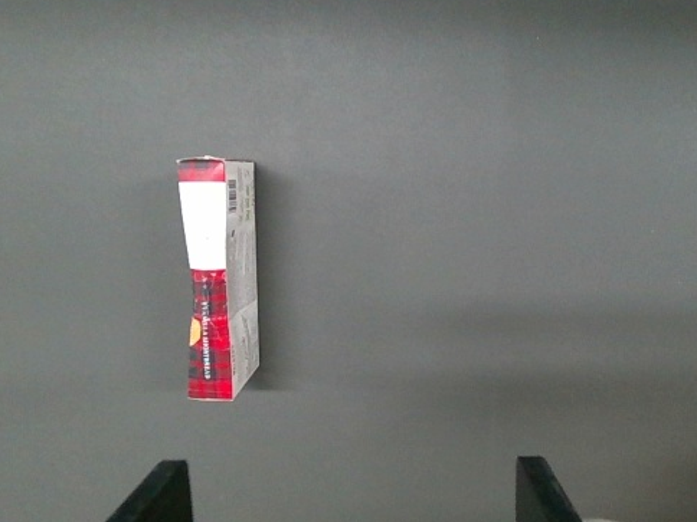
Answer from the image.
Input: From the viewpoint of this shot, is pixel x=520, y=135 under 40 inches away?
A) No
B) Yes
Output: B
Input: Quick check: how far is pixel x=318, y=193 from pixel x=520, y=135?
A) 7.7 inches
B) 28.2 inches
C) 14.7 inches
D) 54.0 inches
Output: A
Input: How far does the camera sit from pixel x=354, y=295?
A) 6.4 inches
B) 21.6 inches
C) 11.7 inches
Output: B
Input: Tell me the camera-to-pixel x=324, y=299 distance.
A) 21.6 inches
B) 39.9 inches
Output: A
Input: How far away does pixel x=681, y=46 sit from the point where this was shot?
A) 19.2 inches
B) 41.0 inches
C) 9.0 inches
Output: A
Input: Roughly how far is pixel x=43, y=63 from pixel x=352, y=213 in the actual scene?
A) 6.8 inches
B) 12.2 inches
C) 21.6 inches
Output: B
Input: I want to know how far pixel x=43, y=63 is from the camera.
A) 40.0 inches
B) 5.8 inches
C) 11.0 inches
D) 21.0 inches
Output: D
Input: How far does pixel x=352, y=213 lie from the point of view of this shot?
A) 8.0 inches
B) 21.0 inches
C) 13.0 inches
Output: B
